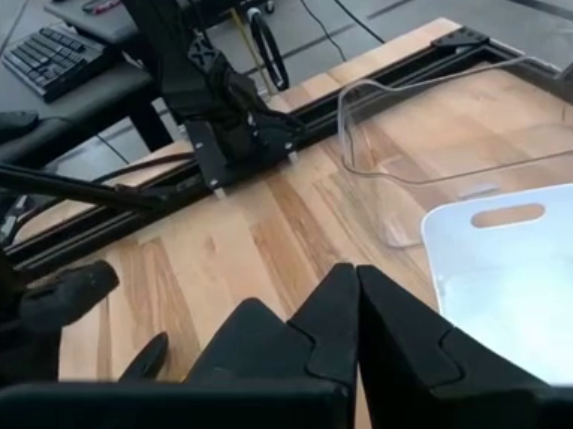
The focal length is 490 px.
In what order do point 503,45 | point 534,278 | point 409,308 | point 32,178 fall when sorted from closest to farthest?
point 409,308, point 534,278, point 32,178, point 503,45

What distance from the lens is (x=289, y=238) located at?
0.544m

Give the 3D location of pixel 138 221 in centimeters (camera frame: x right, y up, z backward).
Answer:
(-19.4, -0.9, -65.2)

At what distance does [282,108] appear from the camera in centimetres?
76.1

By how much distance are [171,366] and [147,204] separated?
0.244m

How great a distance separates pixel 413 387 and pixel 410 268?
1.349 feet

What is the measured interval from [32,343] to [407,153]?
0.435m

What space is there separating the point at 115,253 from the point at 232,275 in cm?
18.9

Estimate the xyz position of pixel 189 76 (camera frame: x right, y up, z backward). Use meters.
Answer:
(-0.109, 0.156, -0.552)

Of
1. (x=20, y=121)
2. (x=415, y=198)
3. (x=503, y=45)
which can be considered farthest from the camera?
(x=20, y=121)

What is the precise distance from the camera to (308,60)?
9.682 ft

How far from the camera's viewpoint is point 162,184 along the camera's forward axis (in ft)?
2.258

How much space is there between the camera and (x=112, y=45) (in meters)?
0.891

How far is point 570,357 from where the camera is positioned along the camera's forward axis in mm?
341

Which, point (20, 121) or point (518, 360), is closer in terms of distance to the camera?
point (518, 360)

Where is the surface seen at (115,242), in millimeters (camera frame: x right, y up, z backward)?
(-222, -37, -648)

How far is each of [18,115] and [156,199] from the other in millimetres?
386

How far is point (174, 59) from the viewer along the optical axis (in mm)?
538

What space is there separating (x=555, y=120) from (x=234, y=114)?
380mm

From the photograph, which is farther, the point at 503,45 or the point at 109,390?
the point at 503,45

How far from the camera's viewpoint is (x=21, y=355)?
32.3 cm

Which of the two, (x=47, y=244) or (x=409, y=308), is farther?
(x=47, y=244)

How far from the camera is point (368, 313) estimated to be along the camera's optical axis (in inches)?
3.27
